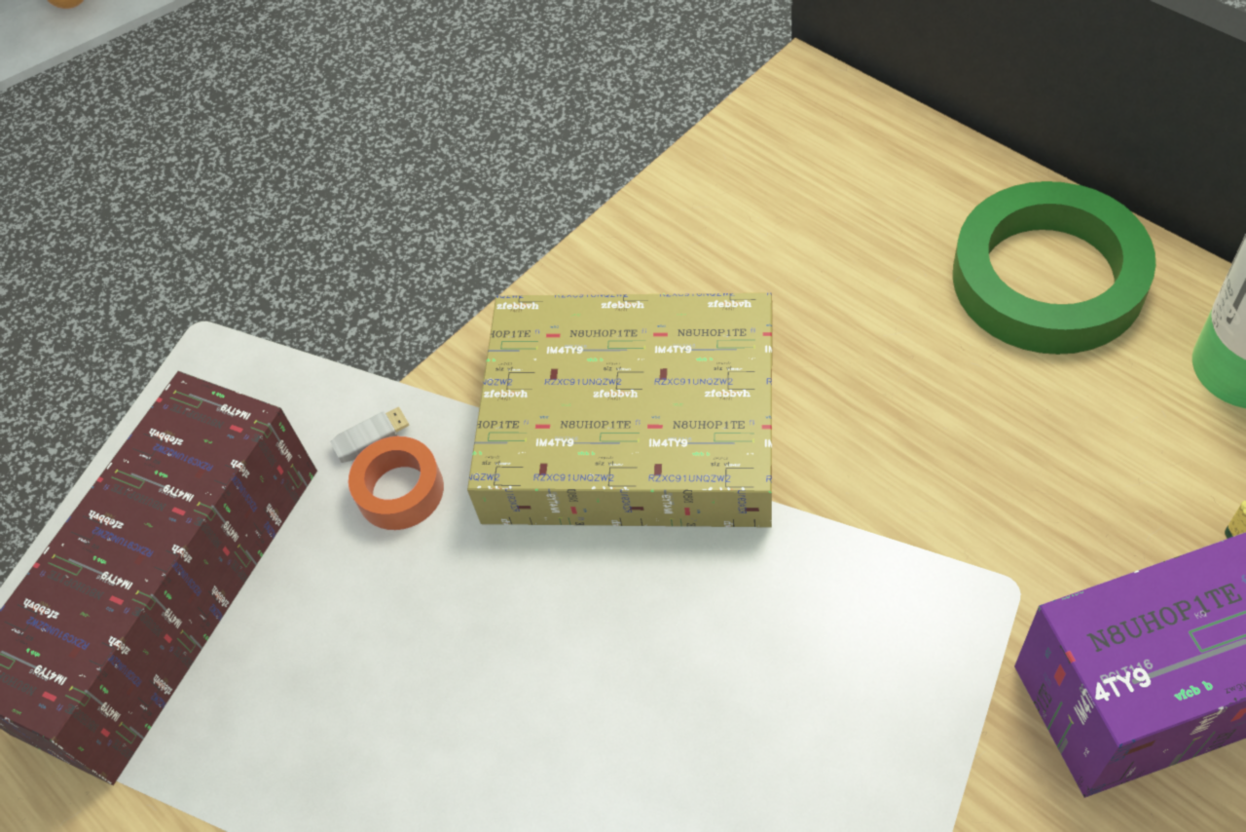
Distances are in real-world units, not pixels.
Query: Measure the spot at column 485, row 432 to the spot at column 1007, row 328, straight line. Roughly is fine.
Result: Approximately 30 cm
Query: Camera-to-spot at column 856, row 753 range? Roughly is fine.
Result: Approximately 63 cm
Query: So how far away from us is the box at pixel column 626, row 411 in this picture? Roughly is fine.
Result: Approximately 71 cm
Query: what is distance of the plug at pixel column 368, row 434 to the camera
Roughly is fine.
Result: Approximately 75 cm
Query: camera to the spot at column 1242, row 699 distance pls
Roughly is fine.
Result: Approximately 55 cm
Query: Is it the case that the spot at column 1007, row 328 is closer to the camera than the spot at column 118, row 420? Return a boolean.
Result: True
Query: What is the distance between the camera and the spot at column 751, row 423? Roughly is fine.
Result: Approximately 69 cm
